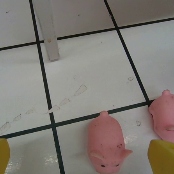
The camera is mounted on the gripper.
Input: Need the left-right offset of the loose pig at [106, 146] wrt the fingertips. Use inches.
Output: right by 0.9in
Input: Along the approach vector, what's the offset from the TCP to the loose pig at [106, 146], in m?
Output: about 0.019m
